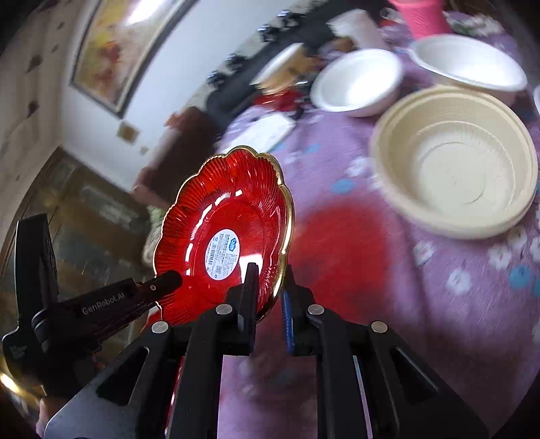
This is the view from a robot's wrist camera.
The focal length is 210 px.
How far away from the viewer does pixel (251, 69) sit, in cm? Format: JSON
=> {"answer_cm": 115.9}
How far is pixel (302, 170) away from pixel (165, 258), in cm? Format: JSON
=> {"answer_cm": 19.8}
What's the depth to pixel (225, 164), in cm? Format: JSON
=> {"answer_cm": 16.8}
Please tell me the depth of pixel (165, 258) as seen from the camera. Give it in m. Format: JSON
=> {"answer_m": 0.186}
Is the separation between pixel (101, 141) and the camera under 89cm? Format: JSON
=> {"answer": false}
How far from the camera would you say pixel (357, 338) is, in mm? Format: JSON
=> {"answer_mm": 65}
